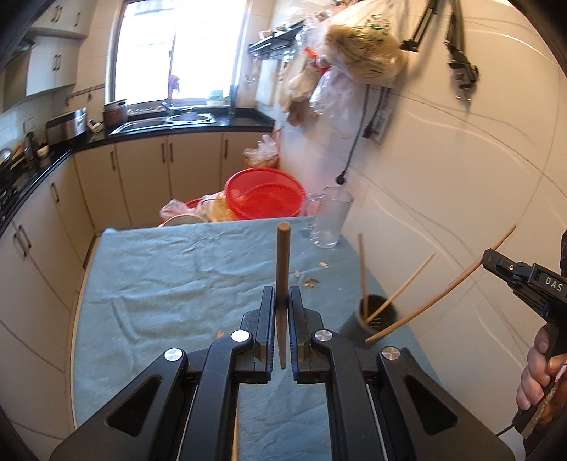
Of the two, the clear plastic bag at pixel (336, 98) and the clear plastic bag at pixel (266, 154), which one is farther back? the clear plastic bag at pixel (266, 154)
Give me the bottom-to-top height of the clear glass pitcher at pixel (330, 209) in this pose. roughly 14.6 cm
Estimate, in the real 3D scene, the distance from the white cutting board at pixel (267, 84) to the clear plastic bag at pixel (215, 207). roughly 107.4 cm
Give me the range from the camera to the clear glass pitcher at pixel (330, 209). roughly 52.0 cm
